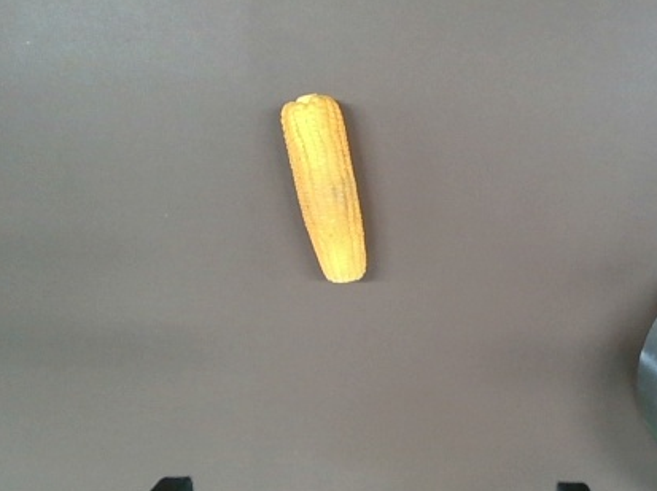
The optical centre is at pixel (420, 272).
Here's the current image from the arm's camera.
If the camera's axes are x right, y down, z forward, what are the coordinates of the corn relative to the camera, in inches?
(-3.3, -4.7, 18.9)
